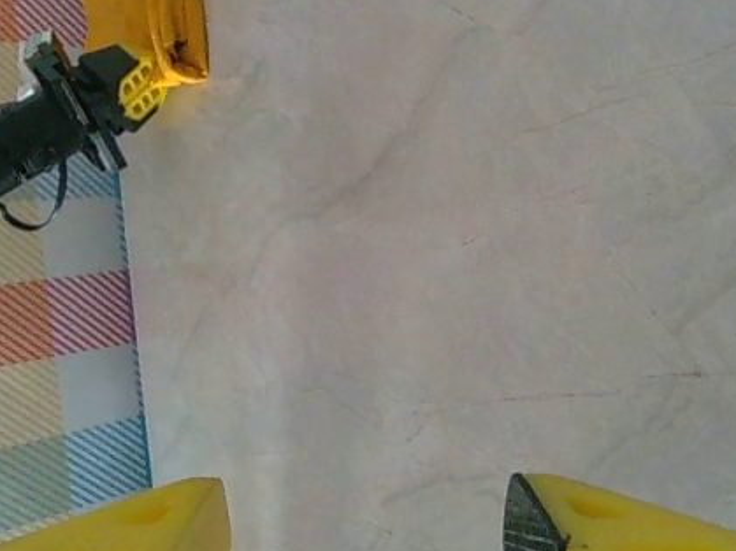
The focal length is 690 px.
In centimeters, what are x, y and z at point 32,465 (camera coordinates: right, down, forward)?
(-36.5, 20.7, 74.7)

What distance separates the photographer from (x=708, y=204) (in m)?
0.25

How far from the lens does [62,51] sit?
0.58 metres

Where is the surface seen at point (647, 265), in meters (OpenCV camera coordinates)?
(0.111, -0.004, 0.277)

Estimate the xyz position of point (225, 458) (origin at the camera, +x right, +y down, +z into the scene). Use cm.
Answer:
(-12.6, 16.2, 61.4)

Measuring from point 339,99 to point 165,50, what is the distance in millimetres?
203

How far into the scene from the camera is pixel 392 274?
400 mm

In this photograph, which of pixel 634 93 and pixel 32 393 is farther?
pixel 32 393

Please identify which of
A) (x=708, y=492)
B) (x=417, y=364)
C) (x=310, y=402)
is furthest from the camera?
(x=310, y=402)

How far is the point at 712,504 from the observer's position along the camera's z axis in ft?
0.88

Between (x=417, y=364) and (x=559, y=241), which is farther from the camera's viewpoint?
(x=417, y=364)

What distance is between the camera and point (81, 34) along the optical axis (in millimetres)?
781

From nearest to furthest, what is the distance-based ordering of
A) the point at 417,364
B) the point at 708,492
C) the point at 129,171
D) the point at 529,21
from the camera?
the point at 708,492 → the point at 529,21 → the point at 417,364 → the point at 129,171

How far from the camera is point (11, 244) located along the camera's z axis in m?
0.73

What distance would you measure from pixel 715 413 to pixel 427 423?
0.542 ft

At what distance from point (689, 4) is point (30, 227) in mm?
697

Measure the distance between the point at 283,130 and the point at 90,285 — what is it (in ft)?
1.38

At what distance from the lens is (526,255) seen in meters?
0.32

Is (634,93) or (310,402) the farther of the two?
(310,402)

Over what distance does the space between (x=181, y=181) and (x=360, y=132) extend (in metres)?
0.27

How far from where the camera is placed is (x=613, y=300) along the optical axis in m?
0.29

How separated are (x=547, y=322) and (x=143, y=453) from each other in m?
0.64

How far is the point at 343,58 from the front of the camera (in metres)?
0.41
